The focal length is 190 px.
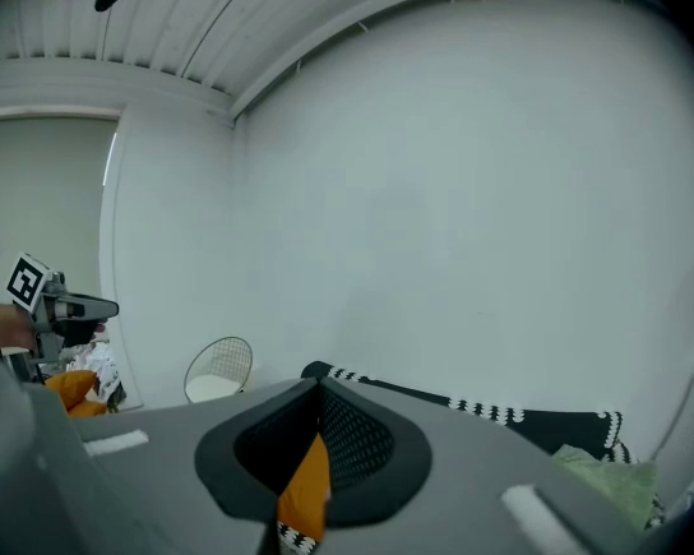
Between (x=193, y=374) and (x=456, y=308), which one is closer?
(x=456, y=308)

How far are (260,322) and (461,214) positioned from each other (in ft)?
4.791

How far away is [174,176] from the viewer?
102.4cm

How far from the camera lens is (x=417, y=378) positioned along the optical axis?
33.61 inches

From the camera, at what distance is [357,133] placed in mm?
895

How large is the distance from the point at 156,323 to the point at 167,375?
40.7cm

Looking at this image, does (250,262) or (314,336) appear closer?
(314,336)

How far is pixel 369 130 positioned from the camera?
2.824ft

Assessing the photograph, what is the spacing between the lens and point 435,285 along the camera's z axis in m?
0.791

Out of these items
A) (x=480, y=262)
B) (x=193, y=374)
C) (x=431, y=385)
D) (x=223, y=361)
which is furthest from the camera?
(x=223, y=361)

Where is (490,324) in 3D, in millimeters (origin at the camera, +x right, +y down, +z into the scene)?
(578, 180, 679)

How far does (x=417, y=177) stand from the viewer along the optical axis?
78.0 centimetres

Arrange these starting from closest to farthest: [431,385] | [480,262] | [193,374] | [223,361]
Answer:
[480,262]
[431,385]
[193,374]
[223,361]

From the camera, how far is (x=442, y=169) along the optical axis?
2.371ft

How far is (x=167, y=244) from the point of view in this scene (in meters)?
1.021

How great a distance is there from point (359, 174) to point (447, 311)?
0.765 meters

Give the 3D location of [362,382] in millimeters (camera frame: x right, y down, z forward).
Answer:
(95, 557, 952)

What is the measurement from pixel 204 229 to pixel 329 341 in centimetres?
129.6

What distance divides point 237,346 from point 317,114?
69.86 inches

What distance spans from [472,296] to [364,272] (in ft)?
1.624

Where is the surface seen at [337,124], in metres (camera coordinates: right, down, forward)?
(-0.033, -0.875, 0.948)

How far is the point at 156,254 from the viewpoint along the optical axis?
37.38 inches

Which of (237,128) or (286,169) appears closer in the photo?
(286,169)
